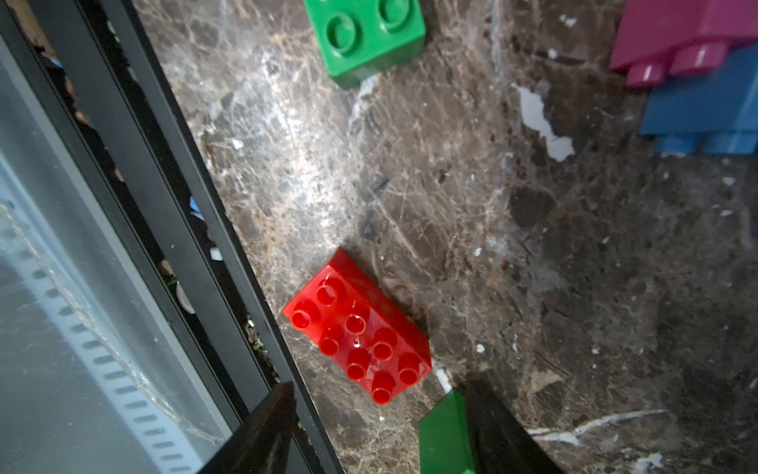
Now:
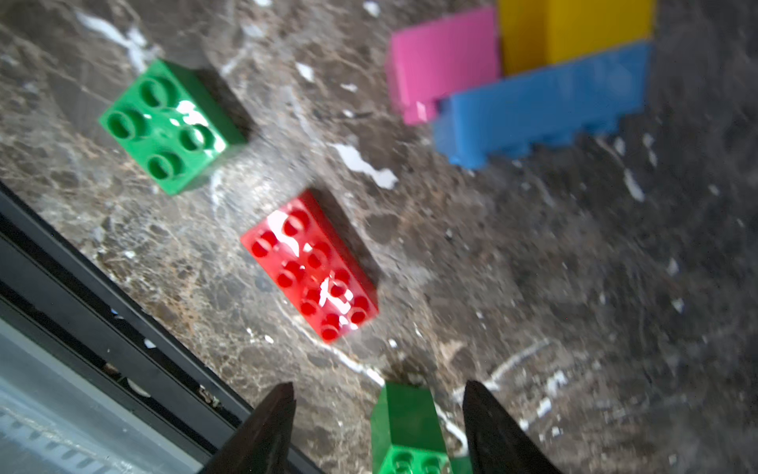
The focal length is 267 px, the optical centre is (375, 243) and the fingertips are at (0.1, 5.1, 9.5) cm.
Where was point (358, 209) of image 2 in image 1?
[512, 176]
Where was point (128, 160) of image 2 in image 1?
[280, 32]
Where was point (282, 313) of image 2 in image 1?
[373, 269]
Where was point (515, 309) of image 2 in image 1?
[641, 358]
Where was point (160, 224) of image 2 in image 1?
[283, 120]
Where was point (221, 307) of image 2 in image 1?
[309, 239]
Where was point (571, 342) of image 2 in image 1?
[689, 423]
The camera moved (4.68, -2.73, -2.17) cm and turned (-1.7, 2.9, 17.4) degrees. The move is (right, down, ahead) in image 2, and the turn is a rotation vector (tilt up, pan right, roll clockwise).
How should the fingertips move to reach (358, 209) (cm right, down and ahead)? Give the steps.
Match in image 1: (512, 176)
Lens distortion: small
With the camera's turn undone = (512, 176) rotated by (1.7, -2.9, -17.4) degrees = (470, 134)
Parallax in x = 470 - 358 = 112 px
Pixels from centre = 470 - 375 = 95 px
Depth = (focal length * move right - pixels from centre * move ahead) / parallax = (267 * 4.68 - 95 * (-2.17)) / 112 = (1249.56 - (-206.15)) / 112 = 1455.71 / 112 = 13.0 cm
Right of the camera ≈ -0.8 cm
Down from the camera ≈ -1.5 cm
From the fingertips = (right, down, depth) - fingertips = (-0.8, -1.5, 13.0) - (0.1, 5.1, 9.5) = (-0.9, -6.6, 3.5) cm
If I closed now, would that point be between the fingertips? no
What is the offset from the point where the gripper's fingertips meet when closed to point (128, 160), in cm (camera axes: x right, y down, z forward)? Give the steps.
Match in image 1: (280, 32)
Lens distortion: small
With the camera's turn undone = (280, 32) rotated by (1.7, -2.9, -17.4) degrees = (199, 56)
Parallax in y = 56 - 160 = -104 px
Pixels from centre = 56 - 243 = -187 px
Depth = (focal length * move down - pixels from centre * move ahead) / parallax = (267 * (-2.73) - (-187) * (-2.17)) / (-104) = (-728.91 - 405.79) / (-104) = -1134.7 / (-104) = 10.9 cm
Right of the camera ≈ -10.1 cm
Down from the camera ≈ -3.2 cm
From the fingertips = (right, down, depth) - fingertips = (-10.1, -3.2, 10.9) - (0.1, 5.1, 9.5) = (-10.2, -8.3, 1.4) cm
If I closed now, would that point be between the fingertips? no
